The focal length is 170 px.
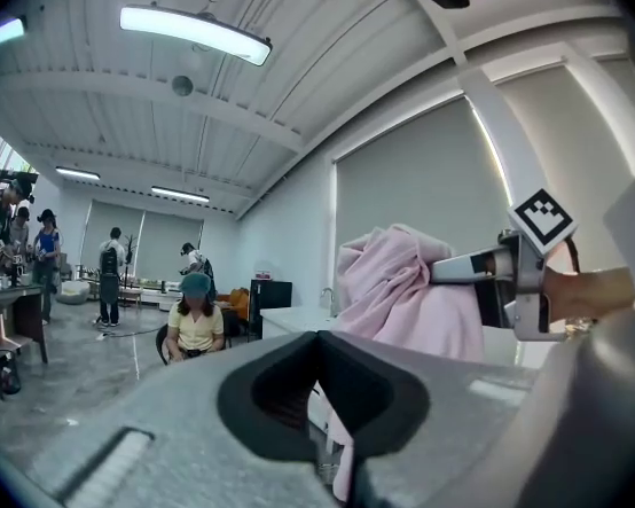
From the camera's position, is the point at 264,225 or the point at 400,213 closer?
the point at 400,213

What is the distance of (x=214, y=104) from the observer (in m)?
1.282

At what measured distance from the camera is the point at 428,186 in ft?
3.644

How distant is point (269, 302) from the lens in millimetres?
1908

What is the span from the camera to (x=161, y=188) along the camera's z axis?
2.475 metres

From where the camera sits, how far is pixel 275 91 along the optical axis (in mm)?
1301

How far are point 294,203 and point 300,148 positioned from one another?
74.9cm

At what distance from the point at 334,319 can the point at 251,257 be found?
2.664 metres

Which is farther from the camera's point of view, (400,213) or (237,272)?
(237,272)

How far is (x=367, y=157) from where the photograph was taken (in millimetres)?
1598

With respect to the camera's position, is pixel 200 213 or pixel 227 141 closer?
pixel 227 141

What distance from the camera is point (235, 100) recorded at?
1.360 metres

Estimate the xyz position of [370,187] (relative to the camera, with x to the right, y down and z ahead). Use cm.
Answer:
(50.7, -63.1, 153.5)

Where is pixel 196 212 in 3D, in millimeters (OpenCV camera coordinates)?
(-3200, -1070, 3962)

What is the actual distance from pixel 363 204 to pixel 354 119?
97.4cm

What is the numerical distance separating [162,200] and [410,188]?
5.273 m

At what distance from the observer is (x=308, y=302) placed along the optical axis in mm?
1808

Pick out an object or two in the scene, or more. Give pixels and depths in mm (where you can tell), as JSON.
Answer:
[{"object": "cloth", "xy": [393, 291]}, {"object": "seated person", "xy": [195, 323], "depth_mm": 1061}]
